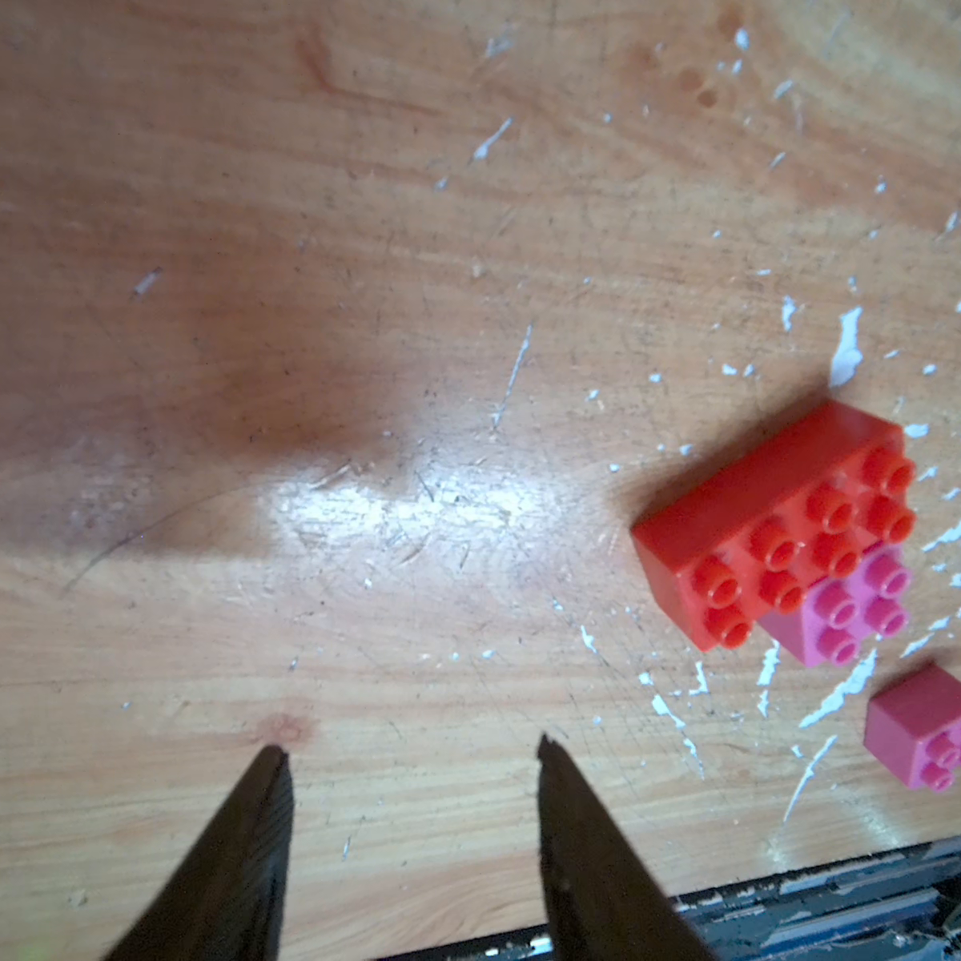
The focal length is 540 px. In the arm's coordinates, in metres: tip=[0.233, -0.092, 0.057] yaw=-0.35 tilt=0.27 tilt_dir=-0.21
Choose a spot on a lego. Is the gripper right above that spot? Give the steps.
Lego: at (933, 732)
Where the gripper would land: (358, 607)
Gap right in the picture ≈ 0.206 m
Gap up in the picture ≈ -0.081 m
Picture right, in the arm's axes = (cos(yaw), sin(yaw)) = (cos(-0.35), sin(-0.35)) = (0.939, -0.343)
Picture up, in the arm's axes = (-sin(yaw), cos(yaw)) = (0.343, 0.939)
Move = gap right * picture right + gap up * picture up = 0.206 * (0.939, -0.343) + (-0.081) * (0.343, 0.939) = (0.166, -0.147) m
New position = tip + move = (0.233, -0.092) + (0.166, -0.147) = (0.399, -0.239) m
Distance to move = sqrt(0.166^2 + (-0.147)^2) = 0.222 m
Lined up (within 0.02 m)? 0.222 >= 0.02, so no
